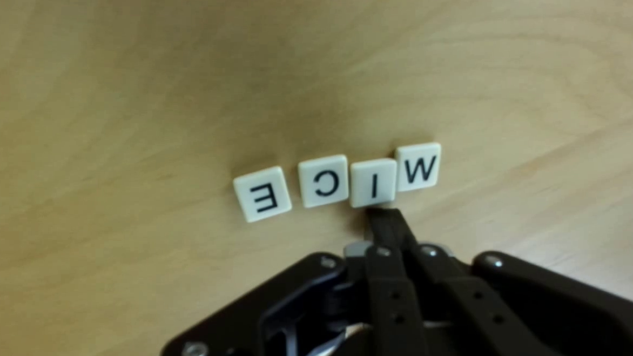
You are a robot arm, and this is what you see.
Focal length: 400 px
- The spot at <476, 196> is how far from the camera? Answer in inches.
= 7.1
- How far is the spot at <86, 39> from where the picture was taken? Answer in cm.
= 11.2
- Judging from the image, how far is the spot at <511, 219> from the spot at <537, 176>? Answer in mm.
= 24
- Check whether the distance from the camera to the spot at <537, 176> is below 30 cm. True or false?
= True
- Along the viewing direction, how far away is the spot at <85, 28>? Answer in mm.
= 111
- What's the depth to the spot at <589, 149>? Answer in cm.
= 18.5
